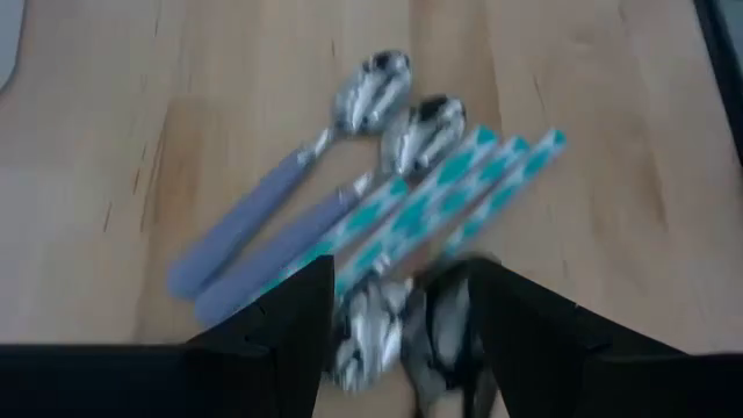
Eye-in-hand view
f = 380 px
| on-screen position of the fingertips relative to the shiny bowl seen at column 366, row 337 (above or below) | above |
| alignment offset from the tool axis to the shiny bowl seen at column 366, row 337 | 1.4 cm left, 5.0 cm down |
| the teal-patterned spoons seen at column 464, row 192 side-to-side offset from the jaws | 3.6 cm right |
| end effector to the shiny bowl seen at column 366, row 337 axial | 3.7 cm |
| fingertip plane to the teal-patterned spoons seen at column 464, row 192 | 8.6 cm |
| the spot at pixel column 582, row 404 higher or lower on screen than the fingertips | lower |
